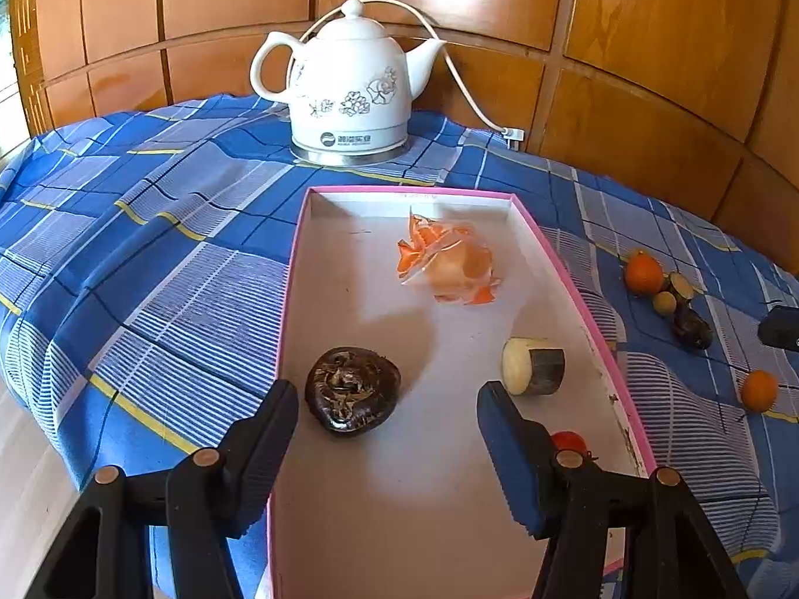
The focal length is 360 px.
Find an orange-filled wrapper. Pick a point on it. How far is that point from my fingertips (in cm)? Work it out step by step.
Where the fingertips would meet: at (385, 385), depth ≈ 13.1 cm
Orange-filled wrapper: at (448, 257), depth ≈ 21.4 cm
Ahead = object depth - fingertip depth = 21.4 - 13.1 = 8.3 cm
Right of the fingertips ≈ 3.8 cm
Down from the fingertips ≈ -5.6 cm
Total distance = sqrt(ahead^2 + right^2 + down^2) = sqrt(8.3^2 + 3.8^2 + (-5.6)^2) = 10.7 cm
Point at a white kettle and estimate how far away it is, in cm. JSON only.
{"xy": [351, 90], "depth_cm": 33.5}
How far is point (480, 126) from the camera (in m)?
0.51
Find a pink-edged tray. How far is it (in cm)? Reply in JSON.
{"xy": [393, 532], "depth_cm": 13.8}
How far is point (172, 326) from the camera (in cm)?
21.3
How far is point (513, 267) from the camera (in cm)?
27.6
